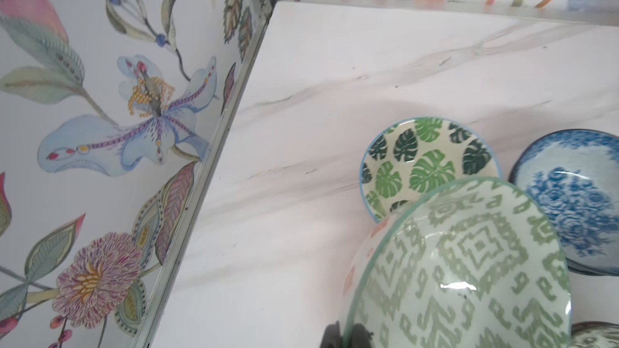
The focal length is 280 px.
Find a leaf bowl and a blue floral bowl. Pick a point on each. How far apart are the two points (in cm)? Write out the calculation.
Leaf bowl: pixel (427, 152), depth: about 28.6 cm
Blue floral bowl: pixel (606, 194), depth: about 24.9 cm
Difference in the image plane: about 15.8 cm
Depth difference = 28.6 - 24.9 = 3.7 cm
Total distance = sqrt(difference in the image plane^2 + depth difference^2) = sqrt(15.8^2 + 3.7^2) = 16.2 cm
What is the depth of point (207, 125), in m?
0.401
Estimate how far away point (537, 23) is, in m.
0.369
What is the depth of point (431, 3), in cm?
41.8
